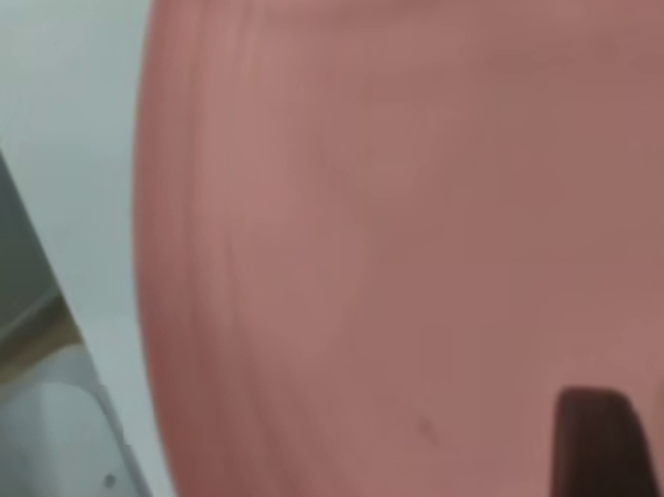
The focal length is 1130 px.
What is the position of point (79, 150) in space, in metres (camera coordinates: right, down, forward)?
(-0.088, -0.034, 0.399)

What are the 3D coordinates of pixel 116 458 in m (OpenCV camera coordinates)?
(-0.138, 0.135, 0.752)

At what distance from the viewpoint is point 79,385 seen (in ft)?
2.54

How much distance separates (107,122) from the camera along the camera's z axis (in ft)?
1.30

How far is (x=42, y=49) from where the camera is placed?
1.352 ft

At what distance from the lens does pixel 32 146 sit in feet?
1.34

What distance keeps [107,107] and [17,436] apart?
17.75 inches

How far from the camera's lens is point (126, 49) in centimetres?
39.7

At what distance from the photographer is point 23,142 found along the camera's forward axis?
0.41 metres

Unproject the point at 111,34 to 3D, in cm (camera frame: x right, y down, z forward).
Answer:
(-7.7, -7.5, 40.0)

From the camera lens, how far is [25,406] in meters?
0.79

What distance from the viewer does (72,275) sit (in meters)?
0.39

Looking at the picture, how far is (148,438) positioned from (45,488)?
43.5 cm

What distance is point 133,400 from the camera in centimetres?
37.6
